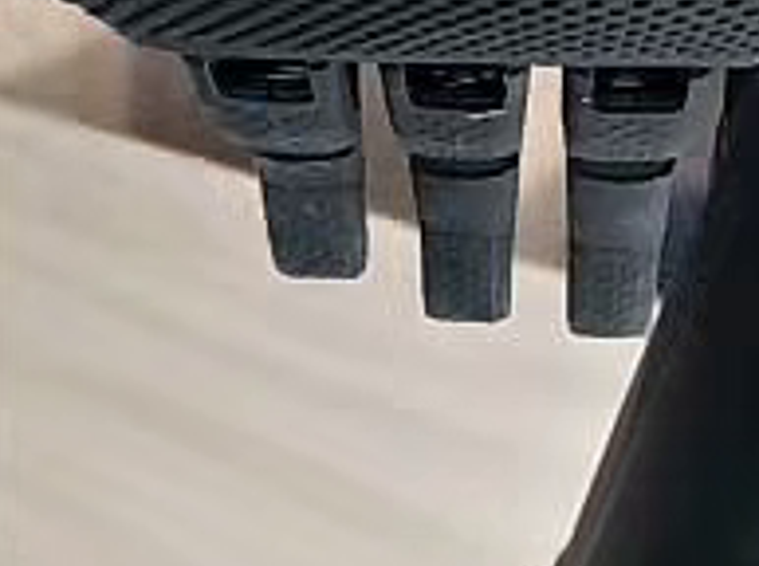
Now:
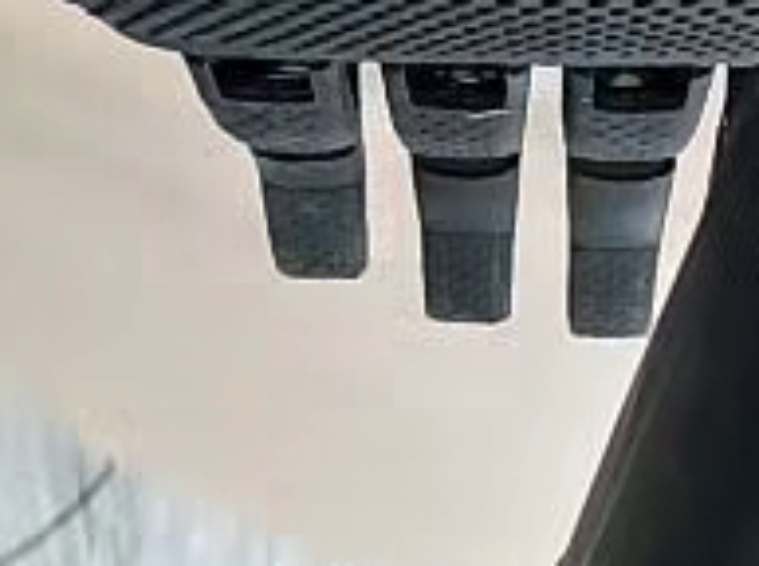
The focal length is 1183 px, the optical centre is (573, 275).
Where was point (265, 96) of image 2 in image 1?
on the gripper
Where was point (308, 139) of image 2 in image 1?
on the gripper
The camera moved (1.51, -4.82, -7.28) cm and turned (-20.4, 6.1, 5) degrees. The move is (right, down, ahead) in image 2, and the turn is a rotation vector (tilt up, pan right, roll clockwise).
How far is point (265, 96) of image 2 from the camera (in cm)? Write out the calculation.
Same point in image 1: it moves with the camera, so can't triangulate
Estimated depth ≈ 14.7 cm
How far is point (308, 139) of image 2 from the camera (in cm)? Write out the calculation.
Same point in image 1: it moves with the camera, so can't triangulate
Estimated depth ≈ 16.1 cm
